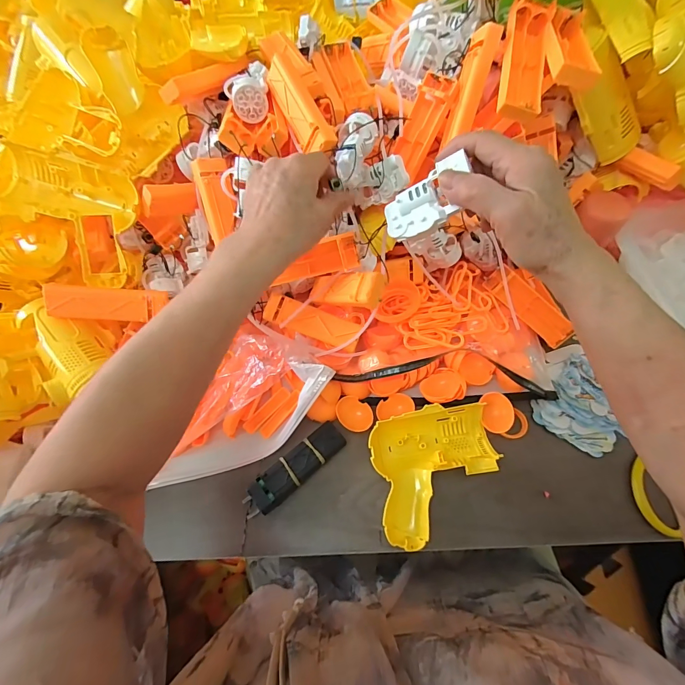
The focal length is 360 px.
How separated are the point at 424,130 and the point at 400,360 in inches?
9.22

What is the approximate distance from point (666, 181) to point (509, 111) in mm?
212

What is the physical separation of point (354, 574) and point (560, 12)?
0.562 meters

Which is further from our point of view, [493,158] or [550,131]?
[550,131]

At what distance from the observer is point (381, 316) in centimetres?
41.5

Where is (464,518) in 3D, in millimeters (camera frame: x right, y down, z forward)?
(124, 177, 360)

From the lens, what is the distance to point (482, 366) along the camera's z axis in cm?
41.2

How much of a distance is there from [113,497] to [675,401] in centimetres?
35.1

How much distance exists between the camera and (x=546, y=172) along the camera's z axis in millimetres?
221

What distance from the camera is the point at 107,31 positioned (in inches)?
14.23

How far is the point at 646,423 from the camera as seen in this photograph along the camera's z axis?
23.2cm

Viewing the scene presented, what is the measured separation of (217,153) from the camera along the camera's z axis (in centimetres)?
38.1

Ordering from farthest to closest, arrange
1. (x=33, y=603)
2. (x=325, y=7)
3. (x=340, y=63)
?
1. (x=325, y=7)
2. (x=340, y=63)
3. (x=33, y=603)

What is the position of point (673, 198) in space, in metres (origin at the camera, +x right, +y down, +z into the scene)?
(0.387, -0.168, 0.417)

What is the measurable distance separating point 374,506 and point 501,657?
0.176m

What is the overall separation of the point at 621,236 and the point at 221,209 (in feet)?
1.459

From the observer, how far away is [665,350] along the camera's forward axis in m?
0.218

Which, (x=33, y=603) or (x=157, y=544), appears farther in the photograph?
(x=157, y=544)

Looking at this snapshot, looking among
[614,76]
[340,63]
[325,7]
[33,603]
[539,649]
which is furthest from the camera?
[325,7]

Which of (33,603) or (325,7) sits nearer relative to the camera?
(33,603)

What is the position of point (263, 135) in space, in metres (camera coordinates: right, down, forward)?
(-0.080, -0.209, 0.360)

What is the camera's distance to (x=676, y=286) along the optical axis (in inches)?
15.42

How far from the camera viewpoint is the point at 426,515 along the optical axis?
0.347 m
